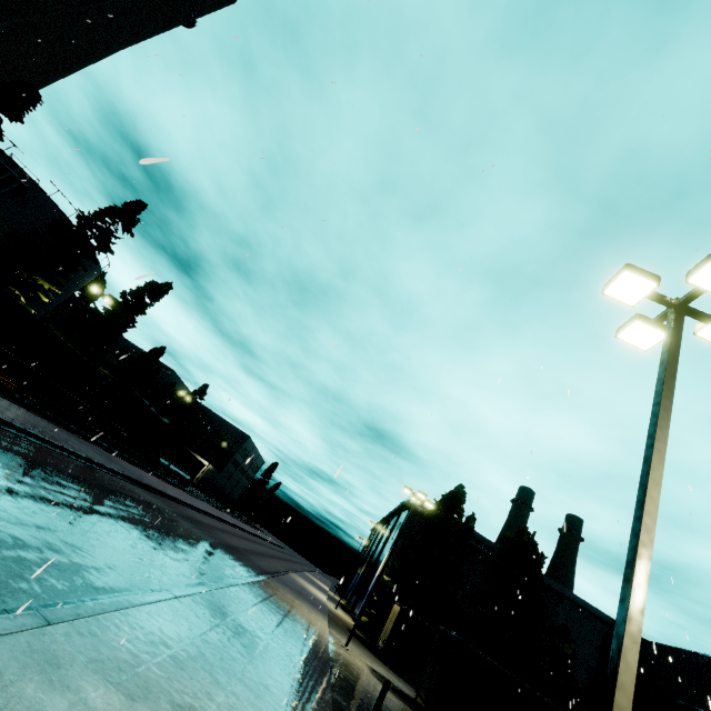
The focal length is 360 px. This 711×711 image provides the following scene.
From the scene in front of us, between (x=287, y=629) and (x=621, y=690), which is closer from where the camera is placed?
(x=621, y=690)

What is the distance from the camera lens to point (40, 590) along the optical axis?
6.34 m

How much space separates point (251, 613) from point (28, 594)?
9.24m

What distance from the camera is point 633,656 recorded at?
3912mm

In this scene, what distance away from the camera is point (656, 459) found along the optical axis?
5086 millimetres

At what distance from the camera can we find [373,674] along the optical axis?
63.5ft

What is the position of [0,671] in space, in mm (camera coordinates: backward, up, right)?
(-3906, -3473, -3900)

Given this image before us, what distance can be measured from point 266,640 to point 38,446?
1379 centimetres

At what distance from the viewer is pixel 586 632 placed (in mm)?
41469

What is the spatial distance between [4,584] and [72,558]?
284cm

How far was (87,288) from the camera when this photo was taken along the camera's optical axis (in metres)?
57.3

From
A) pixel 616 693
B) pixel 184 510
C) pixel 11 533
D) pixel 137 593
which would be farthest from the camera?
pixel 184 510

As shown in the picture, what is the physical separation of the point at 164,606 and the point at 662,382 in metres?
11.4

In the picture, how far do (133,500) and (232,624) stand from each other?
41.8ft

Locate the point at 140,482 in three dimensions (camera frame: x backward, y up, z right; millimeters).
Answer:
(-26406, -9448, -15968)

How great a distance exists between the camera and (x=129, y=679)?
206 inches

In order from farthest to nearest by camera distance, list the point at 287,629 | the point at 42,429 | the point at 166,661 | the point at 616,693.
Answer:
the point at 42,429
the point at 287,629
the point at 166,661
the point at 616,693

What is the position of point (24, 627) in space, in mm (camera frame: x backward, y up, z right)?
(-4730, -3614, -4398)

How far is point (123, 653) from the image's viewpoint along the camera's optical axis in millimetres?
5699

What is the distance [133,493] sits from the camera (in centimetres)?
2183

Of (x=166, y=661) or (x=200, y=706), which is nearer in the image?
(x=200, y=706)

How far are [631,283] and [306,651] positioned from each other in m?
15.9
